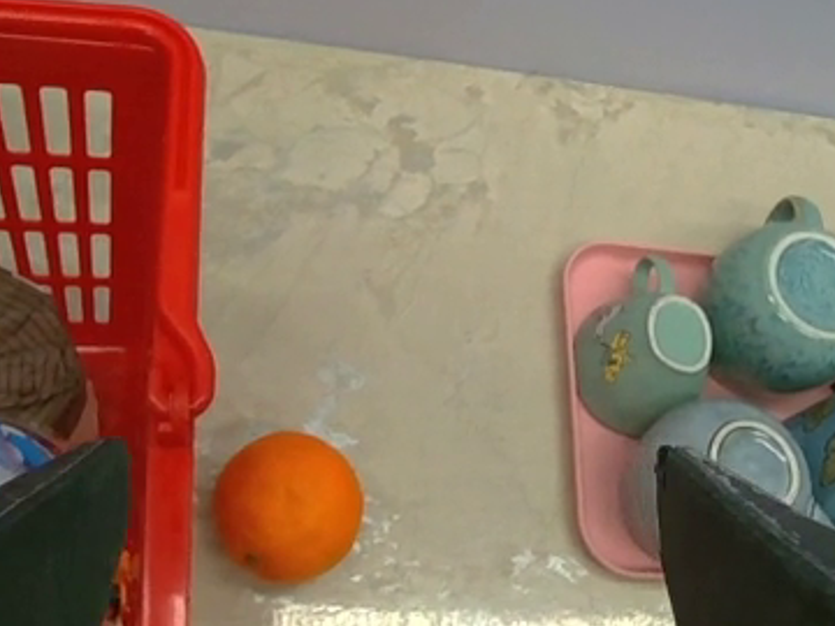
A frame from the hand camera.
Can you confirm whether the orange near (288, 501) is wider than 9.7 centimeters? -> No
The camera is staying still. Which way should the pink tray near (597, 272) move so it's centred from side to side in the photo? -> Left
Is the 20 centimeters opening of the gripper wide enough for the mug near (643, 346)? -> Yes
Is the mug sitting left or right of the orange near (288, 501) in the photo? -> Right
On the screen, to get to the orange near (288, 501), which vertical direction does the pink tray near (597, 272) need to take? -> Down
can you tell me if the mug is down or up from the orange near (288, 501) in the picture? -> Up
